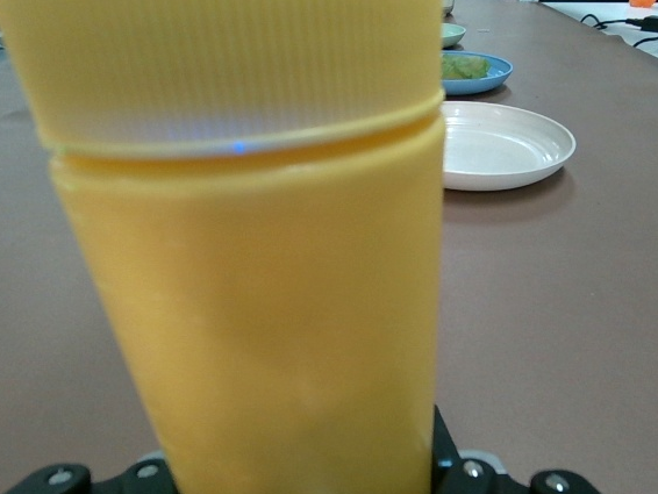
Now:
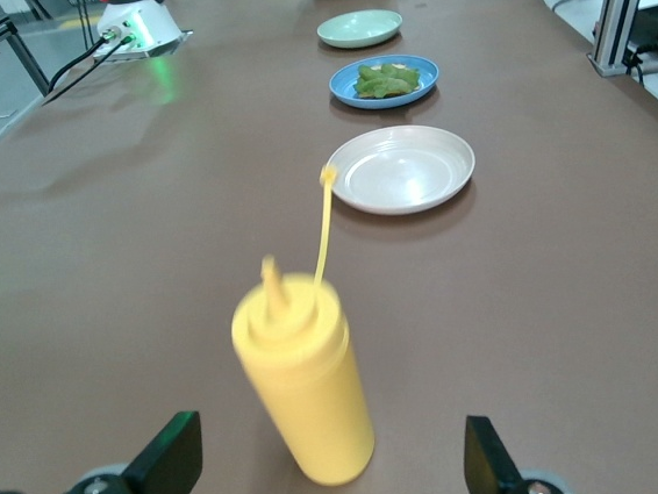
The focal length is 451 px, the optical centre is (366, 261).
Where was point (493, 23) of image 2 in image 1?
[567, 49]
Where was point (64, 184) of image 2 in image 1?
[29, 115]
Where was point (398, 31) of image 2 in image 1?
[458, 42]
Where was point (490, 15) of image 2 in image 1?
[561, 43]
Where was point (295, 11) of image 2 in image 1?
hidden
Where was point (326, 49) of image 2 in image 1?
hidden
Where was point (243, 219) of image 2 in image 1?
hidden
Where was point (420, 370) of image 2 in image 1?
[510, 416]
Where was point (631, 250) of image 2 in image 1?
out of view
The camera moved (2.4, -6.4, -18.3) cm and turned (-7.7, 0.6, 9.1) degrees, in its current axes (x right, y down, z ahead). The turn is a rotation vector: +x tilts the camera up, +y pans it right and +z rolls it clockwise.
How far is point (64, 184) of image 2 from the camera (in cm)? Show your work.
Same point in image 1: (29, 115)
Lens distortion: small
Corrected for the turn = (29, 115) rotated by (7.7, -0.6, -9.1) degrees = (-19, 103)
Parallax in x = -19 - 64 = -83 px
Pixels from centre = -19 - 366 = -385 px
Depth = (focal length * move right - pixels from centre * move ahead) / parallax = (451 * 2.4 - (-385) * (-18.3)) / (-83) = (1082.4 - 7045.5) / (-83) = -5963.1 / (-83) = 71.8 cm
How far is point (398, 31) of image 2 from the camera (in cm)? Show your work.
Same point in image 1: (458, 42)
Lens distortion: small
Corrected for the turn = (458, 42) rotated by (7.7, -0.6, -9.1) degrees = (417, -51)
Parallax in y = -51 - 31 = -82 px
Pixels from centre = -51 - 261 = -312 px
Depth = (focal length * move down - pixels from centre * move ahead) / parallax = (451 * (-6.4) - (-312) * (-18.3)) / (-82) = (-2886.4 - 5709.6) / (-82) = -8596 / (-82) = 104.8 cm
